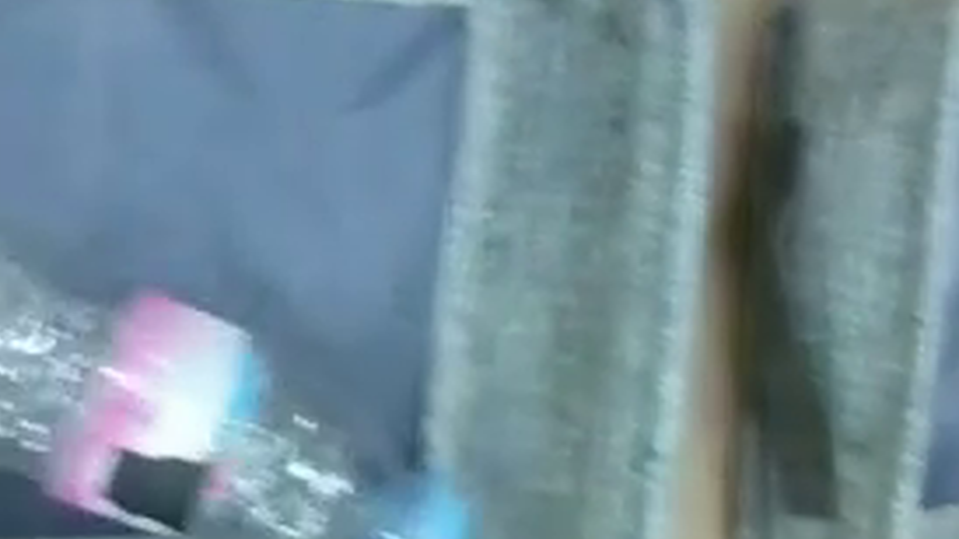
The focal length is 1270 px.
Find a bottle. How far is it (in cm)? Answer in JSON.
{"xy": [145, 414], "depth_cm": 30.2}
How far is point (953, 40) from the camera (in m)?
0.311
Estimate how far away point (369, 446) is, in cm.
37.3
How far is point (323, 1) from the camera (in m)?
0.347
